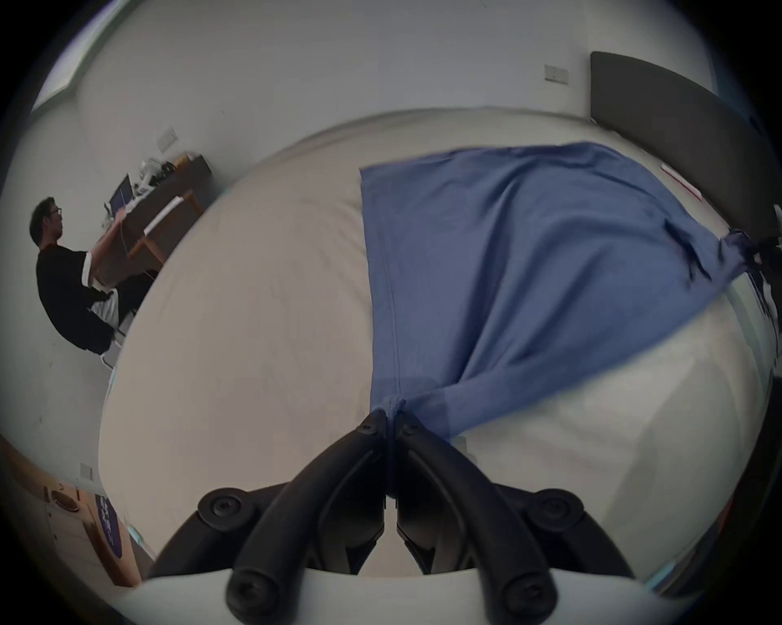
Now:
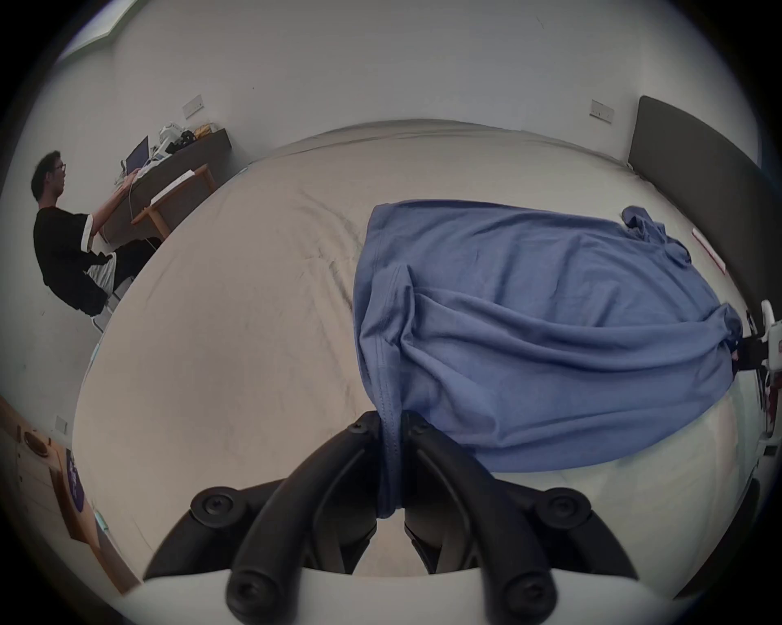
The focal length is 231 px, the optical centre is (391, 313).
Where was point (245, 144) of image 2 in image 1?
[224, 166]
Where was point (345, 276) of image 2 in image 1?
[351, 238]
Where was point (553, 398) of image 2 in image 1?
[548, 287]
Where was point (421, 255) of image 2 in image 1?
[412, 210]
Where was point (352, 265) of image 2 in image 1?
[355, 230]
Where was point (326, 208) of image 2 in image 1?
[321, 196]
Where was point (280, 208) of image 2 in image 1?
[277, 206]
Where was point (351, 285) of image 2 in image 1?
[358, 243]
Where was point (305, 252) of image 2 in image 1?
[311, 230]
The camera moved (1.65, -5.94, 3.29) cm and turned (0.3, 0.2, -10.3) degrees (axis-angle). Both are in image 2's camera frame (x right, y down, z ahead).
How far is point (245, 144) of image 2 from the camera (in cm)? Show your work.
In image 1: (224, 166)
Lens distortion: too large to triangulate
Depth ≈ 88.5 cm
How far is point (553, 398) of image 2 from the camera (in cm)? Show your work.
In image 1: (548, 287)
Lens distortion: too large to triangulate
Depth ≈ 13.5 cm
